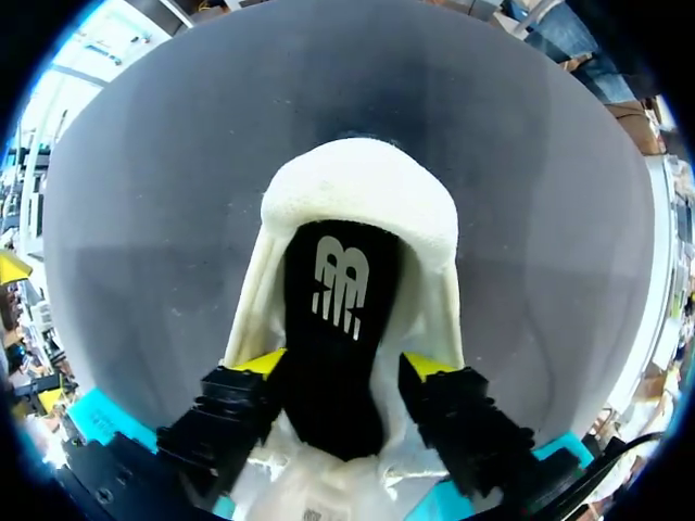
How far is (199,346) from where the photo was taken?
180mm

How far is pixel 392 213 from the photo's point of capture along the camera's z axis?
0.073 meters

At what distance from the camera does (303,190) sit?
73 mm

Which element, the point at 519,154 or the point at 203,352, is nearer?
the point at 519,154

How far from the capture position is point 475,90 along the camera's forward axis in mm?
132

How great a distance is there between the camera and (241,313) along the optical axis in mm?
86

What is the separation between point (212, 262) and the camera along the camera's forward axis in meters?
0.164

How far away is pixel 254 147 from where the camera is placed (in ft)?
0.486

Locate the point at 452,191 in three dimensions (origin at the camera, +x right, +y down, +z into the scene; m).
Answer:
(0.078, -0.055, 0.150)

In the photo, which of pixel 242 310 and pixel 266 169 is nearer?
pixel 242 310

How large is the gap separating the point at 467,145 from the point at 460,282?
0.108 metres

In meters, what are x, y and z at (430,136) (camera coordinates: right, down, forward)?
(0.063, -0.096, 0.143)

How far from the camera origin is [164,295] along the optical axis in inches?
6.78

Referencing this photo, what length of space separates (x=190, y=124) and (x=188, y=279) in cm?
14.3

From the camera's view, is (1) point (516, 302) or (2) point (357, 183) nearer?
(2) point (357, 183)

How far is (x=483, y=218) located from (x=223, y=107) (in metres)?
0.234

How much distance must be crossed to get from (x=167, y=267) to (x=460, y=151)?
0.270 m
